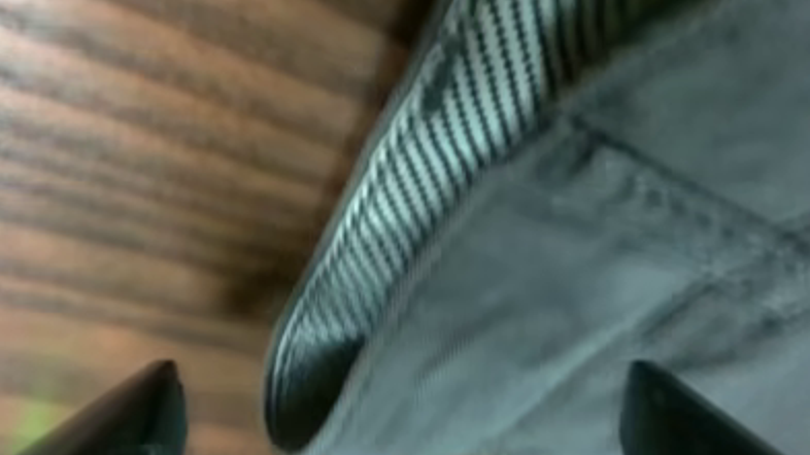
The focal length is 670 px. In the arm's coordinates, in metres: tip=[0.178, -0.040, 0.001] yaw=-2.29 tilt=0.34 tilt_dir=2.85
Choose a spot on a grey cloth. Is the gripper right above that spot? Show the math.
Grey cloth: pixel (771, 217)
Going straight down, the gripper lands at: (397, 355)
Gap right in the picture: about 0.054 m
Gap up in the picture: about 0.020 m
Picture right, in the arm's axes = (cos(yaw), sin(yaw)) = (cos(-2.29), sin(-2.29)) = (-0.659, -0.752)
Picture up, in the arm's axes = (-sin(yaw), cos(yaw)) = (0.752, -0.659)
Move = gap right * picture right + gap up * picture up = 0.054 * (-0.659, -0.752) + 0.020 * (0.752, -0.659) = (-0.021, -0.054) m
Goal = tip + move = (0.178, -0.040) + (-0.021, -0.054) = (0.157, -0.094) m
Length of the move = sqrt((-0.021)^2 + (-0.054)^2) = 0.058 m
Lined up (within 0.02 m)? 0.058 >= 0.02, so no
